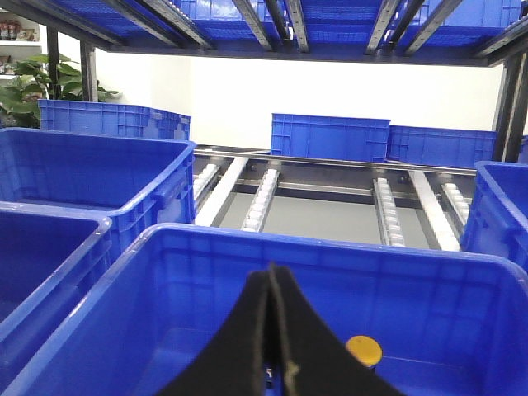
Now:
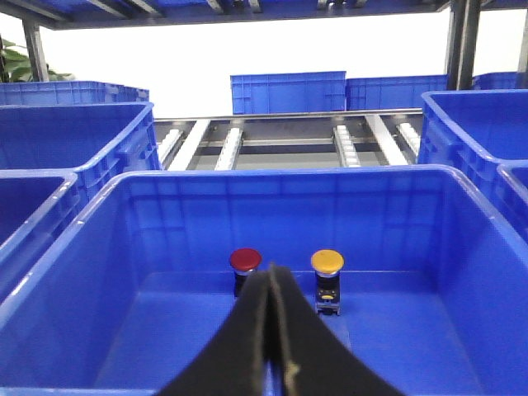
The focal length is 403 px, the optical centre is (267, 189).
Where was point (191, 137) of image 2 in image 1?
[228, 174]
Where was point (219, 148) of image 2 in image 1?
[255, 187]
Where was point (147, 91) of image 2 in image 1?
[189, 118]
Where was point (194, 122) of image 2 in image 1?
[232, 159]
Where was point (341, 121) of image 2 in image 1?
[383, 174]
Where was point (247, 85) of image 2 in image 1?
[288, 124]
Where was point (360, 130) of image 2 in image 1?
[401, 185]
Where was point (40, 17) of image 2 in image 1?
[96, 40]
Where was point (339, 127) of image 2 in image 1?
[380, 180]
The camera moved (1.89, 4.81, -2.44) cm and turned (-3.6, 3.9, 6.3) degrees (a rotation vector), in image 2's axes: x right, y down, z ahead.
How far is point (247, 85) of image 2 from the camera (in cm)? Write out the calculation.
Same point in image 1: (288, 124)
Lens distortion: small
Corrected for the turn = (288, 124) rotated by (3.6, -3.9, -6.3) degrees = (252, 97)
Shift in y = 97 − 85 = 12 px
Pixels from centre = 97 − 189 = -92 px
Depth = (focal length × move down − pixels from centre × move ahead) ÷ shift = (403 × 4.81 − (-92) × (-2.44)) ÷ 12 = (1938.43 − 224.48) ÷ 12 = 1713.95 ÷ 12 = 142.8 cm
